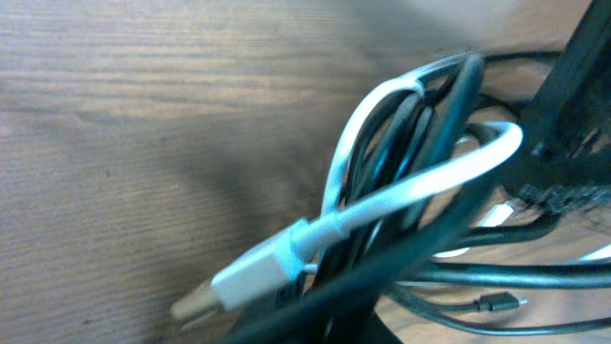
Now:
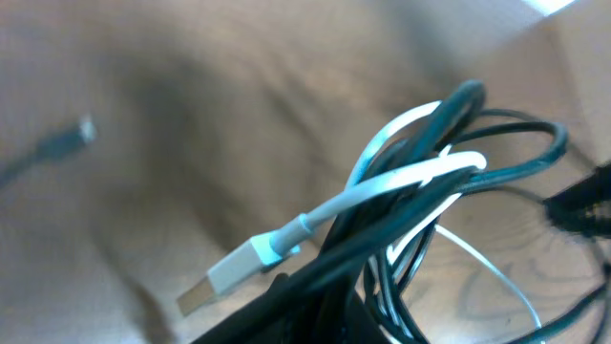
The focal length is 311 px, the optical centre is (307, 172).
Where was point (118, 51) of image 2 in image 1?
[36, 138]
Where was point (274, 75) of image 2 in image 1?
[223, 113]
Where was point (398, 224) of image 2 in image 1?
on the gripper
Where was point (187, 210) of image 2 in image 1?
[120, 295]
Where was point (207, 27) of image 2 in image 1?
[138, 88]
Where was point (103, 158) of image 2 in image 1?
[11, 256]
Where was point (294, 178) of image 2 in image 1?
[267, 220]
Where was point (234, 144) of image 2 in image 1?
[179, 200]
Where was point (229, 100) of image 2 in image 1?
[169, 153]
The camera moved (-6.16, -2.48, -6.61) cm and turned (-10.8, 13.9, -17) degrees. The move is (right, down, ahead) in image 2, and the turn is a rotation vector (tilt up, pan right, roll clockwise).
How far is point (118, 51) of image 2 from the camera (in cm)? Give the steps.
Match in image 1: (36, 138)
Lens distortion: small
Without the rotation = (36, 138) rotated by (10.8, -13.9, 17) degrees = (-124, -70)
Shift in x = -124 − 118 = -242 px
Pixels from centre = -124 − 307 = -431 px
Depth = (focal length × move right − pixels from centre × move ahead) ÷ shift = (311 × (-6.16) − (-431) × (-6.61)) ÷ (-242) = (-1915.76 − 2848.91) ÷ (-242) = -4764.67 ÷ (-242) = 19.7 cm
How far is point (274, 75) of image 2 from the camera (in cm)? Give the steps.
Match in image 1: (223, 113)
Lens distortion: small
Without the rotation = (223, 113) rotated by (10.8, -13.9, 17) degrees = (162, 2)
Shift in x = 162 − 274 = -112 px
Pixels from centre = 162 − 307 = -145 px
Depth = (focal length × move right − pixels from centre × move ahead) ÷ shift = (311 × (-6.16) − (-145) × (-6.61)) ÷ (-112) = (-1915.76 − 958.45) ÷ (-112) = -2874.21 ÷ (-112) = 25.7 cm
